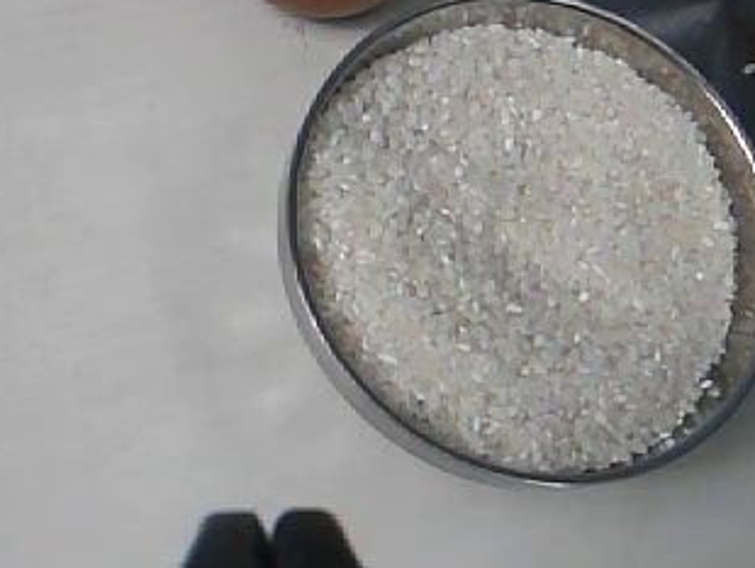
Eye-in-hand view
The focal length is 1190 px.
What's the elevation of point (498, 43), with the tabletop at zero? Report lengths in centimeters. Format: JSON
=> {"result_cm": 5.4}
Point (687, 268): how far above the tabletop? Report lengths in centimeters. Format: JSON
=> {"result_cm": 5.5}
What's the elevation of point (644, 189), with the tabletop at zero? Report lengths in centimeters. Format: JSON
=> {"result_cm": 5.4}
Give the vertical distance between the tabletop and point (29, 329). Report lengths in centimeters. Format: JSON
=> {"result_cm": 0.0}
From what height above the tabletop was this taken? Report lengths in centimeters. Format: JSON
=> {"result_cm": 34.5}
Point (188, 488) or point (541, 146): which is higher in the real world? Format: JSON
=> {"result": "point (541, 146)"}
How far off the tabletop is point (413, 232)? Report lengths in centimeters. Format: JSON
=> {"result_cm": 5.7}
